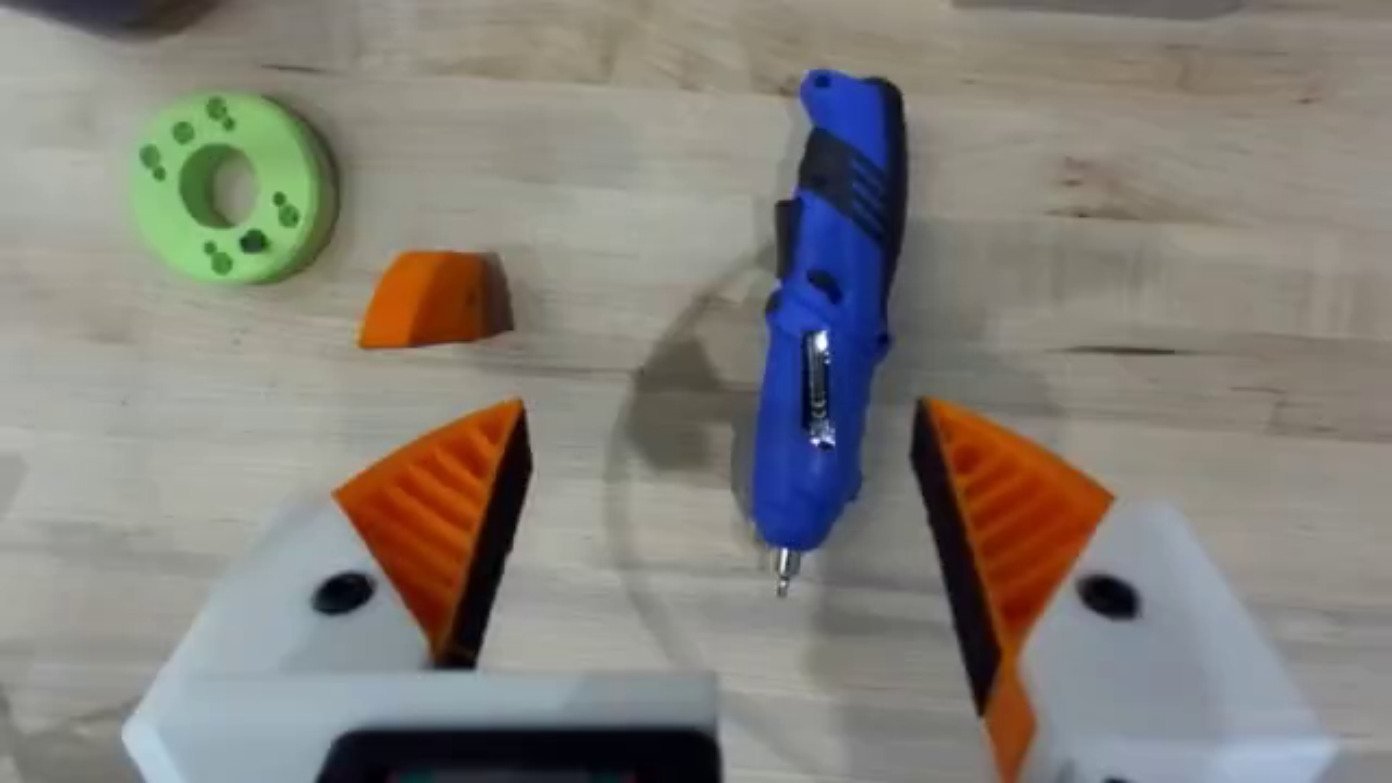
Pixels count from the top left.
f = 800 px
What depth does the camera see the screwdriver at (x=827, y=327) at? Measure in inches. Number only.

12.8

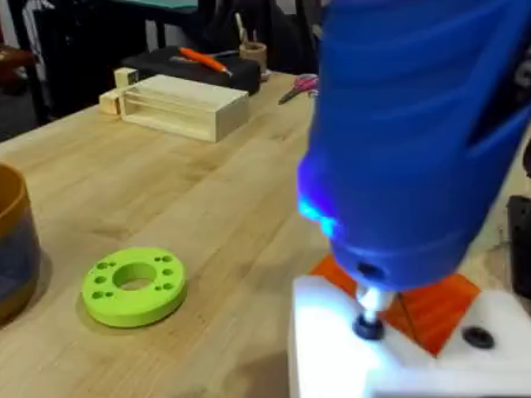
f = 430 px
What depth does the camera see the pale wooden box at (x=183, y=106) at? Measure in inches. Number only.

26.7

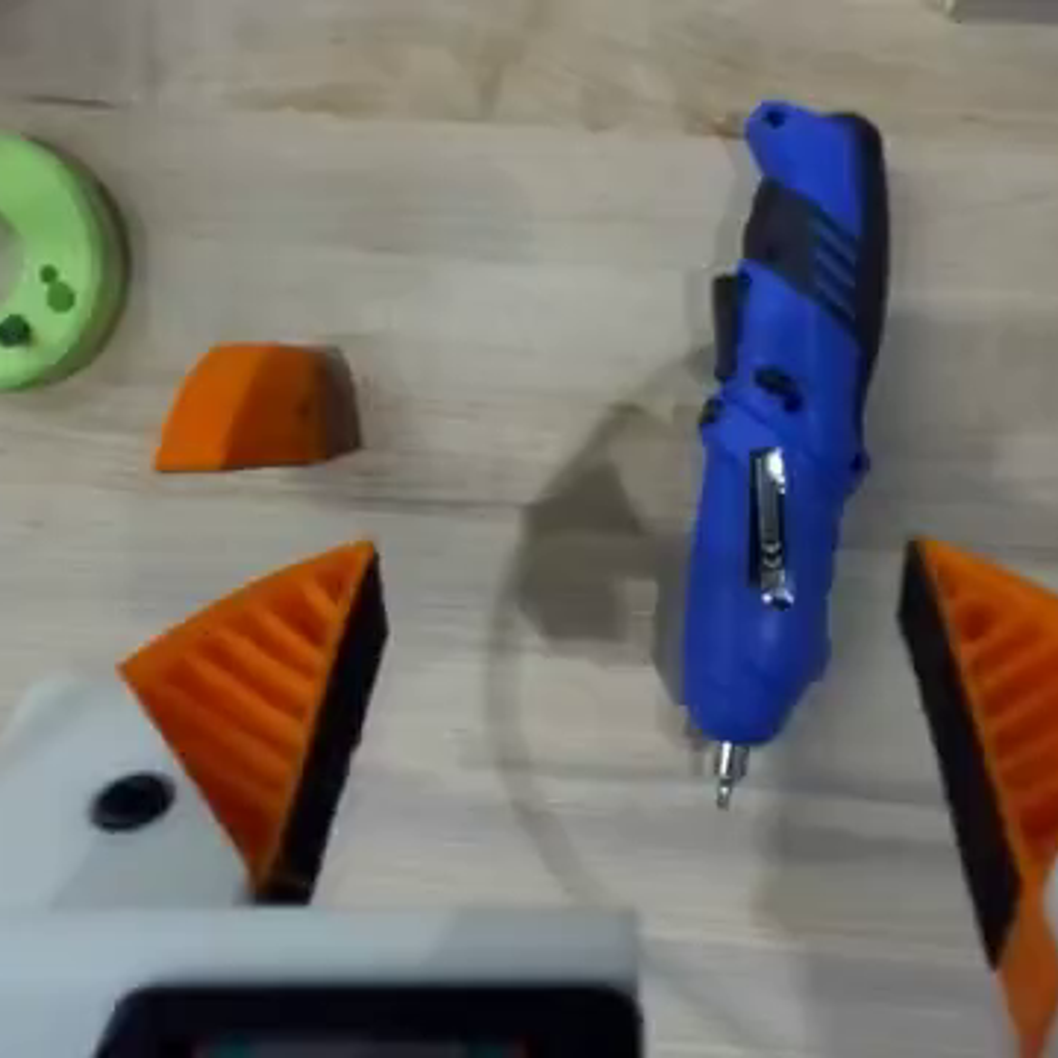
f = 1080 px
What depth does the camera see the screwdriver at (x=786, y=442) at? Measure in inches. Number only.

12.9

